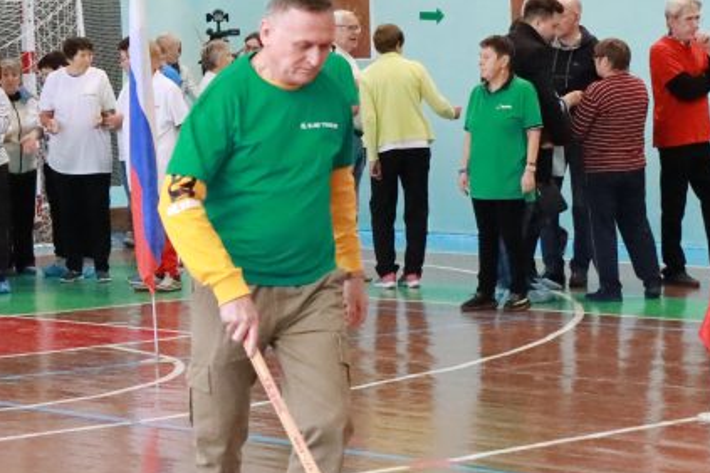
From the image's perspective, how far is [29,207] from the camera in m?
17.3

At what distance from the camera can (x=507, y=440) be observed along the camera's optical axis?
29.8 ft

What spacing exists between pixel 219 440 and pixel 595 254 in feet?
28.9

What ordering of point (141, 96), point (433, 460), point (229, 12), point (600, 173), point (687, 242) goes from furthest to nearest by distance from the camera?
point (229, 12)
point (687, 242)
point (600, 173)
point (141, 96)
point (433, 460)

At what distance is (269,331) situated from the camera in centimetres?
617

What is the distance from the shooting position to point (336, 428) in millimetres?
6044

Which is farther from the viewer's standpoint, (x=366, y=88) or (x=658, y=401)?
(x=366, y=88)

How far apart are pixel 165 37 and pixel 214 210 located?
10.1 m

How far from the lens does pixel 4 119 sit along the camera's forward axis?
16360mm

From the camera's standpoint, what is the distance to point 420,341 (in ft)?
41.1

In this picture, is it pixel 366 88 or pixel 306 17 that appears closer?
pixel 306 17

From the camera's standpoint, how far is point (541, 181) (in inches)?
569

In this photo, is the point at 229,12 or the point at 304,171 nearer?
the point at 304,171

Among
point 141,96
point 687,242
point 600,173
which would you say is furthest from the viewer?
point 687,242

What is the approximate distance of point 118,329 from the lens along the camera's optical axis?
44.6 ft

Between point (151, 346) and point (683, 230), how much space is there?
6.86 meters

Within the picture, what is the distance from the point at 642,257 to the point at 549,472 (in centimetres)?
607

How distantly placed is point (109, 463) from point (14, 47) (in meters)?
12.2

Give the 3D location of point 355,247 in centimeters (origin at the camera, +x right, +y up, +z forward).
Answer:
(0, -3, 640)

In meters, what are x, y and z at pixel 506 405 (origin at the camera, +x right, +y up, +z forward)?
(0.70, -0.79, 10.07)

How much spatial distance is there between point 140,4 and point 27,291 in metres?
5.29

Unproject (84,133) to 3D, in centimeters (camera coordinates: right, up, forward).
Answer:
(-207, 79, 1655)

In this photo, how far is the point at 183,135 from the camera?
6046 millimetres
